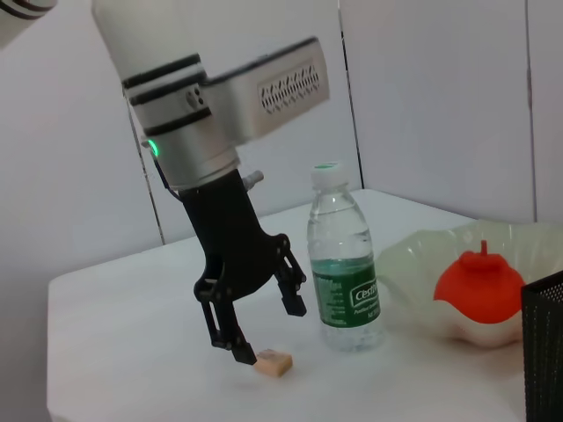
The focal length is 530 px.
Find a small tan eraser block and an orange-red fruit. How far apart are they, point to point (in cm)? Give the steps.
Small tan eraser block: pixel (274, 362), depth ~ 48.7 cm
Orange-red fruit: pixel (479, 287), depth ~ 47.5 cm
Difference in the image plane ~ 19.6 cm
Depth difference = 48.7 - 47.5 = 1.2 cm
Distance = sqrt(difference in the image plane**2 + depth difference**2) = sqrt(19.6**2 + 1.2**2) = 19.6 cm
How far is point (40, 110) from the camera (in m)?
0.828
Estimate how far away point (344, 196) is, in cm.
48.1
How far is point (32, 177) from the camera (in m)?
0.843
